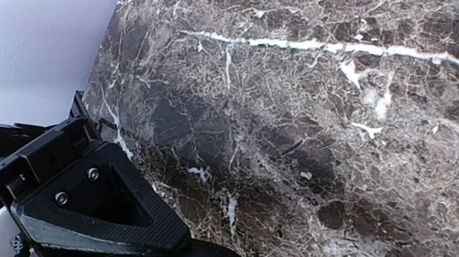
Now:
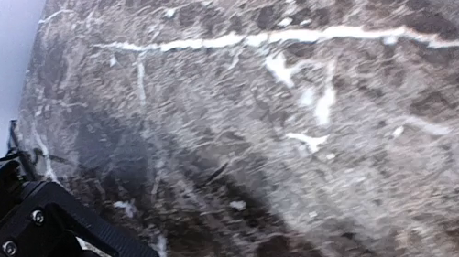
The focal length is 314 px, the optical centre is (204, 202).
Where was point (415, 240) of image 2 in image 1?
[442, 211]
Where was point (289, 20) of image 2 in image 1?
[361, 36]
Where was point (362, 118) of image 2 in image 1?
[409, 117]
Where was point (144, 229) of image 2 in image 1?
[216, 192]
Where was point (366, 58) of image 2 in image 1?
[417, 73]
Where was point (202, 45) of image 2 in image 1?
[287, 45]
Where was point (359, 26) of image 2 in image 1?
[414, 48]
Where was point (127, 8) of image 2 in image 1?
[217, 4]
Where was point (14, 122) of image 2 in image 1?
[79, 92]
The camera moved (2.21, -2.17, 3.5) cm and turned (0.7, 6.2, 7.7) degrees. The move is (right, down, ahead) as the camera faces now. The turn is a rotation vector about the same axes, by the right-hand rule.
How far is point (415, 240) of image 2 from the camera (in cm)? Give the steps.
Same point in image 1: (442, 211)
Lens distortion: too large to triangulate
Depth ≈ 9.3 cm
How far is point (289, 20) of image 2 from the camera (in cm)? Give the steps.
Same point in image 1: (361, 36)
Lens distortion: too large to triangulate
Depth ≈ 12.1 cm
